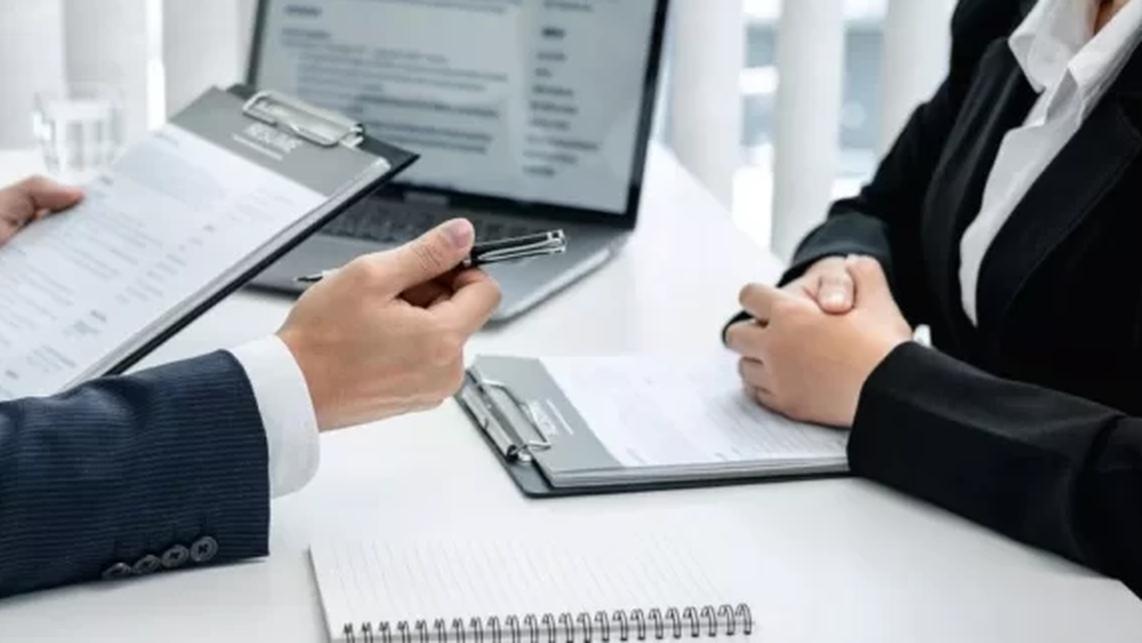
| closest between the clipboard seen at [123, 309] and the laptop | the clipboard |
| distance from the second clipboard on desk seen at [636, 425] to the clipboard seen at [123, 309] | 1 ft |
